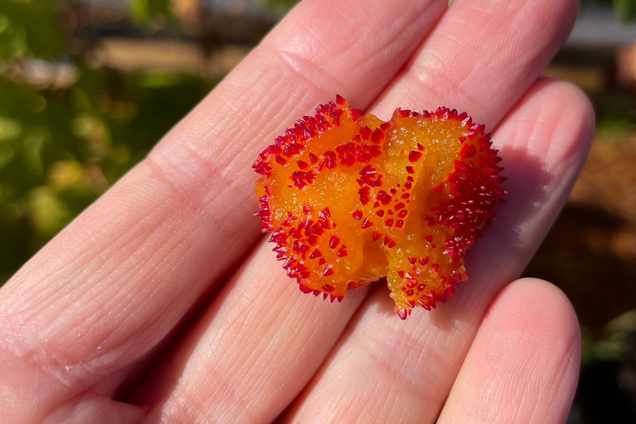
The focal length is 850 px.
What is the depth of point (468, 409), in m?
0.115
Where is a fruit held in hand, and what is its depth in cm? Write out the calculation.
Position in the image: (378, 199)
Opposite edges: (258, 207), (503, 194)
Apparent size = sqrt((503 - 258)**2 + (207 - 194)**2) = 245 px
Real size ~ 3.3 cm
Depth = focal length * real size / apparent size = 850 * 3.3 / 245 = 11.4 cm
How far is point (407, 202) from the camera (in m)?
0.113
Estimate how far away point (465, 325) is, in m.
0.121
